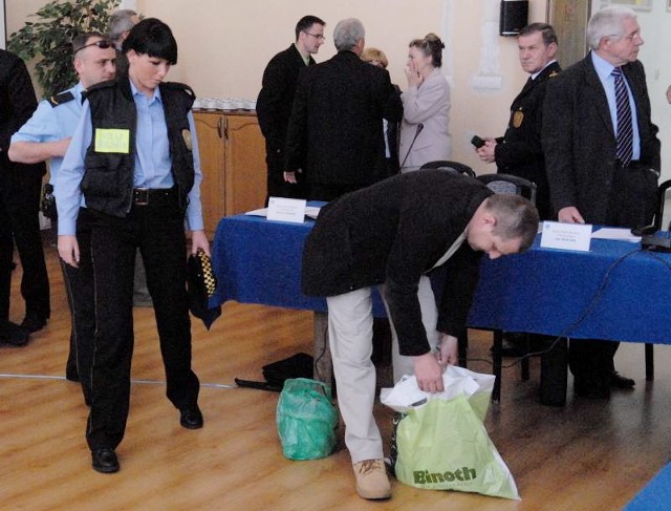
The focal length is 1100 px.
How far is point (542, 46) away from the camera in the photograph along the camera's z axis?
4996 millimetres

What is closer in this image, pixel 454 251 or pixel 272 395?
pixel 454 251

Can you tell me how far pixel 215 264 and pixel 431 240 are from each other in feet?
4.62

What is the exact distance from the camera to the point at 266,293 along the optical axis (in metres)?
4.29

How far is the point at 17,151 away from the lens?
4312 mm

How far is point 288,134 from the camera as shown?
5906mm

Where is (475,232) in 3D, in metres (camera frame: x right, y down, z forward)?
(0.40, -0.07, 3.15)

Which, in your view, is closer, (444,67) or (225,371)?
(225,371)

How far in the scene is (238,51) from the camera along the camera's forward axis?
27.1ft

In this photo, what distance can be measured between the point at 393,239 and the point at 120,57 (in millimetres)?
1188

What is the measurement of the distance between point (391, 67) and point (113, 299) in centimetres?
422

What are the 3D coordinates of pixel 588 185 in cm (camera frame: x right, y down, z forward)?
(102, -28, 445)

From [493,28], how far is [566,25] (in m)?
0.46

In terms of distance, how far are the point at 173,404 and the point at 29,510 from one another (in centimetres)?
92

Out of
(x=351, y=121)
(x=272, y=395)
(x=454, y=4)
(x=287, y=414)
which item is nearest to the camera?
(x=287, y=414)

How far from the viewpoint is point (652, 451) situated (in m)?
3.99

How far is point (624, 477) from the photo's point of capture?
373 cm

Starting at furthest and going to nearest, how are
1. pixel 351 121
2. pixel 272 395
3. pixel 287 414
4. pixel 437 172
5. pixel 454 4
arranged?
pixel 454 4 → pixel 351 121 → pixel 272 395 → pixel 287 414 → pixel 437 172

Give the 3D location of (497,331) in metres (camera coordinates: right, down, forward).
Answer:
(0.64, 0.30, 4.35)

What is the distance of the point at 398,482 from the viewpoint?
144 inches

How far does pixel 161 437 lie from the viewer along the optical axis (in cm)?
406

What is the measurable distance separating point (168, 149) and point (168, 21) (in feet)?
16.7
